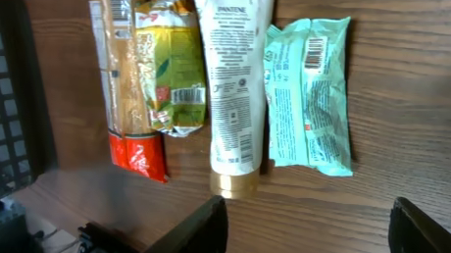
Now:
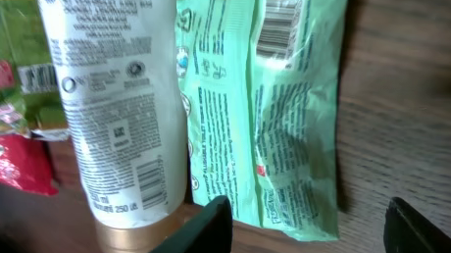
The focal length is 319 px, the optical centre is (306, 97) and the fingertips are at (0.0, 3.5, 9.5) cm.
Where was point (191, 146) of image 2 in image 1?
[271, 120]
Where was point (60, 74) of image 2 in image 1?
[211, 83]
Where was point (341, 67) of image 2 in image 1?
[346, 75]
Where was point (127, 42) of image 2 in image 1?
[241, 68]
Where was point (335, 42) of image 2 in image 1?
[341, 61]
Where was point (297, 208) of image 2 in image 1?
[327, 149]
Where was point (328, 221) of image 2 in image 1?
[345, 160]
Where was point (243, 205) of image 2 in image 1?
[298, 152]
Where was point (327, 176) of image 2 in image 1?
[343, 135]
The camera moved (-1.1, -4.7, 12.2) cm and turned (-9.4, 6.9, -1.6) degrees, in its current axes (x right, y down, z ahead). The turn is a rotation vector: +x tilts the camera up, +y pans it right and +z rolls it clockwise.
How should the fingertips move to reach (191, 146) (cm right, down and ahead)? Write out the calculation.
In image 1: (271, 120)
Lens distortion: small
With the camera's turn undone = (271, 120) rotated by (9.4, -6.9, 1.6) degrees = (231, 66)
Disparity in y = 66 − 146 = -80 px
Pixels from centre = 66 − 97 = -31 px
Depth = (focal length × move down − pixels from centre × move ahead) ÷ disparity = (319 × (-4.7) − (-31) × 12.2) ÷ (-80) = (-1499.3 − (-378.2)) ÷ (-80) = -1121.1 ÷ (-80) = 14.0 cm
Right of the camera = (x − centre x) × depth ÷ focal length = (191 − 306) × 14.0 ÷ 319 = -5.0 cm
Down from the camera = (y − centre y) × depth ÷ focal length = (146 − 97) × 14.0 ÷ 319 = 2.2 cm
From the fingertips = (right, down, depth) − fingertips = (-5.0, 2.2, 14.0) − (0.0, 3.5, 9.5) = (-5.0, -1.3, 4.5) cm
Would the fingertips close on that exact spot? no
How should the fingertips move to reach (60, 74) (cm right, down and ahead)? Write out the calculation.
In image 1: (211, 83)
Lens distortion: small
With the camera's turn undone = (211, 83) rotated by (9.4, -6.9, 1.6) degrees = (166, 24)
Disparity in x = 166 − 60 = 106 px
Pixels from centre = 166 − 306 = -140 px
Depth = (focal length × move right − pixels from centre × move ahead) ÷ disparity = (319 × (-1.1) − (-140) × 12.2) ÷ 106 = (-350.9 − (-1708)) ÷ 106 = 1357.1 ÷ 106 = 12.8 cm
Right of the camera ≈ -10.0 cm
Down from the camera ≈ -1.0 cm
From the fingertips = (right, down, depth) − fingertips = (-10.0, -1.0, 12.8) − (0.0, 3.5, 9.5) = (-10.0, -4.5, 3.3) cm
Would the fingertips close on that exact spot? no
